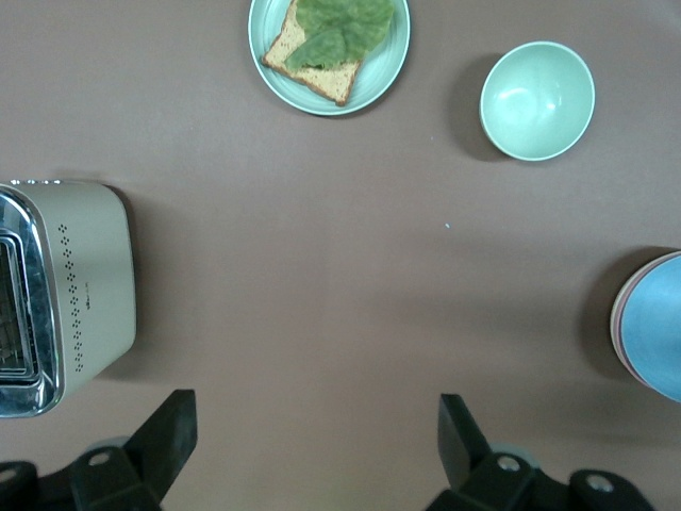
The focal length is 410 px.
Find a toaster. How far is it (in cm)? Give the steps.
Position in the image: (67, 277)
Edge pixels: (67, 181), (67, 395)
Apparent size = 395 - 181 = 214 px
Actual size ≈ 24.8 cm
Depth = focal length · actual size / apparent size = 410 · 24.8 / 214 = 47.5 cm
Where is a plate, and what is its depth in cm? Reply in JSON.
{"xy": [381, 66], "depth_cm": 51.9}
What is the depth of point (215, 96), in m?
0.54
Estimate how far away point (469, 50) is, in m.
0.53
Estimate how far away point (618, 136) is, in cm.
54.1
